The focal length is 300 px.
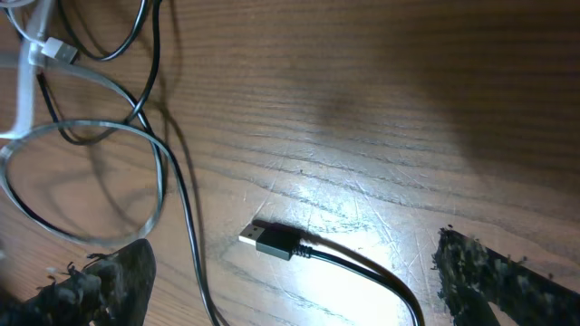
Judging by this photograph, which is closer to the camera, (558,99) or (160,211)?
(558,99)

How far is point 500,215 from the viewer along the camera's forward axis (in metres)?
0.127

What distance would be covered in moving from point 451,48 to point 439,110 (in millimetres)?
26

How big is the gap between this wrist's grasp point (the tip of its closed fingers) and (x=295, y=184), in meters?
0.072

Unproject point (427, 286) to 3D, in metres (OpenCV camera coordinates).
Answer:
(0.070, 0.062, 0.145)

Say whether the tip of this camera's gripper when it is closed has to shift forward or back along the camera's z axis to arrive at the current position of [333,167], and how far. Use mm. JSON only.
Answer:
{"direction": "forward", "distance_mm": 58}

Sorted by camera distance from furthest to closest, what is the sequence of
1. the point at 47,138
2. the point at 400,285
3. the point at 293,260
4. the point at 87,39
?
the point at 47,138 → the point at 87,39 → the point at 293,260 → the point at 400,285

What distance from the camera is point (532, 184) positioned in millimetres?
120

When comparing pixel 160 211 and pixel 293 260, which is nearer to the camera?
pixel 293 260

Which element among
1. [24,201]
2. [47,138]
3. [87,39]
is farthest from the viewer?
[24,201]

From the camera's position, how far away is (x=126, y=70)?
198 millimetres

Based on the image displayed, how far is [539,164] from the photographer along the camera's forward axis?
118mm

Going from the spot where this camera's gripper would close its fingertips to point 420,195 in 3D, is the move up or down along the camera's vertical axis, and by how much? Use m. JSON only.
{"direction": "up", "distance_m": 0.019}

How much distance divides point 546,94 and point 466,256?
79mm

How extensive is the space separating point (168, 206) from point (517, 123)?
0.204m

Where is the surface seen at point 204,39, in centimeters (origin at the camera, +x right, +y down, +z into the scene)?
(-4.8, -7.1, 16.9)

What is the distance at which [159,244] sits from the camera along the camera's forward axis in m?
0.218

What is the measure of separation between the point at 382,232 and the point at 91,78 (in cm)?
22.4

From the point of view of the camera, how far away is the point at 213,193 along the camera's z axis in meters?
0.188

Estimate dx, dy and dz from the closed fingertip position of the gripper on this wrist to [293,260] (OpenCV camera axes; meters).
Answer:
(0.004, 0.023, 0.079)

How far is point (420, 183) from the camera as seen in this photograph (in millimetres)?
137

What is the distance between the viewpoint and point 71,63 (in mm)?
218

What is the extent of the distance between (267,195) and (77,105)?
0.563 ft

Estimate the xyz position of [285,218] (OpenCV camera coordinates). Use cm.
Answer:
(-0.1, 3.3, 17.1)

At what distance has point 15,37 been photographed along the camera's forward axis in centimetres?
23.9

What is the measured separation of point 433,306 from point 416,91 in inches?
4.16

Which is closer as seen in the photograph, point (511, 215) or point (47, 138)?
point (511, 215)
